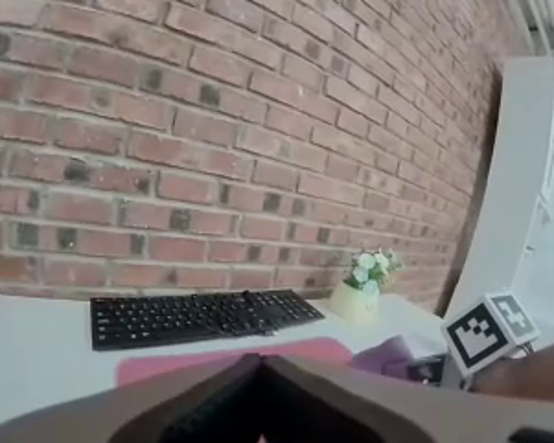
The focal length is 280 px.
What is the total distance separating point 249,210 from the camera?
57.5cm

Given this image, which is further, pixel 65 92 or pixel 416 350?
pixel 416 350

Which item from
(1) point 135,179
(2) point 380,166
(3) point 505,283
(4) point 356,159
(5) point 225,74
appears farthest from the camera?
(3) point 505,283

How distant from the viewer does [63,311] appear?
1.220 feet

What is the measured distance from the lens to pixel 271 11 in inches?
19.13

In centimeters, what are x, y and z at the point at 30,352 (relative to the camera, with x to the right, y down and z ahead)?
(-31.8, 17.2, 26.4)

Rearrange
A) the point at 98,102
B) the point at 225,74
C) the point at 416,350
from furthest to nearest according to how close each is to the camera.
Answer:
the point at 416,350, the point at 225,74, the point at 98,102

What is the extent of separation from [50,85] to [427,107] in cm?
102.4

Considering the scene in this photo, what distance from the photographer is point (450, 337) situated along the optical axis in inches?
10.56

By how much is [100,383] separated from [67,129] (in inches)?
14.62

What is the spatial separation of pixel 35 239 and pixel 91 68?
29.2 cm

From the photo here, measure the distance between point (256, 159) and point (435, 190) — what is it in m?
0.789

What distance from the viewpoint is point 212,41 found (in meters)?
0.444

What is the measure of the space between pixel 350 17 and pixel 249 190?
50.5 centimetres

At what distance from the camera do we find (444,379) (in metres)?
0.260

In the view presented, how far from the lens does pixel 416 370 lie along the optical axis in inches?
12.07

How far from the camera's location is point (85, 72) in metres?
0.348

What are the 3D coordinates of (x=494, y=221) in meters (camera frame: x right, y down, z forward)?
(1.014, -0.002, 1.128)

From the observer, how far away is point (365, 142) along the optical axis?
718 mm

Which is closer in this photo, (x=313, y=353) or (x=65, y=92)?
(x=65, y=92)

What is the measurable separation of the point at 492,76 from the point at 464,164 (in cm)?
55.7

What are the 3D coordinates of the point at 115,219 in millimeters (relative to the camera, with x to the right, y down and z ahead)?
(-277, -4, 433)

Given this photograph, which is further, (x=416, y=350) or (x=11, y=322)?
(x=416, y=350)
